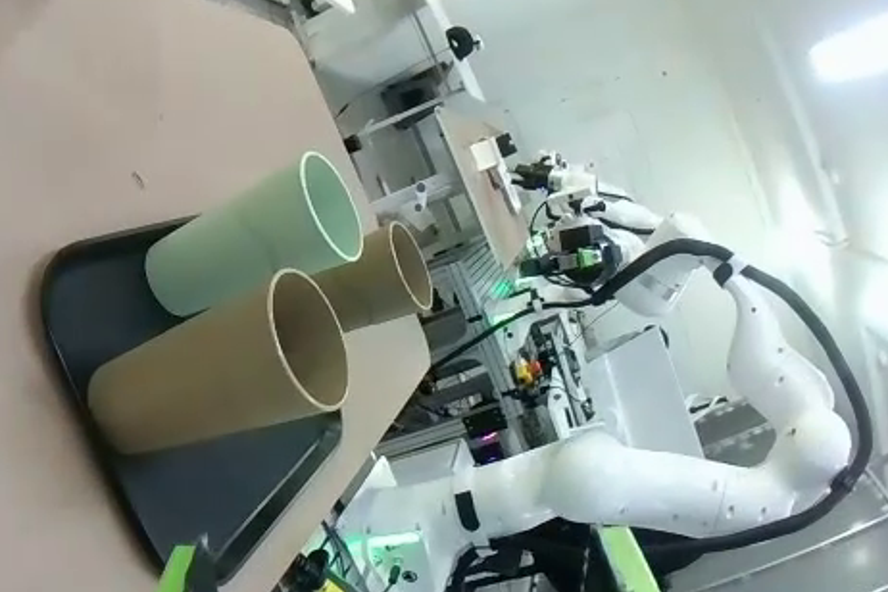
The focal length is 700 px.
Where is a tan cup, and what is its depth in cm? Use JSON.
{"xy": [258, 362], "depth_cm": 36.5}
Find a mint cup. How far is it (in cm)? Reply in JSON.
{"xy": [296, 218], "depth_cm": 46.5}
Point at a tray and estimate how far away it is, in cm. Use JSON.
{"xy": [223, 491], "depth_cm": 52.4}
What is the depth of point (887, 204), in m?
2.78
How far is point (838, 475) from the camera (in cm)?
78.9
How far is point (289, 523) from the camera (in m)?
0.59
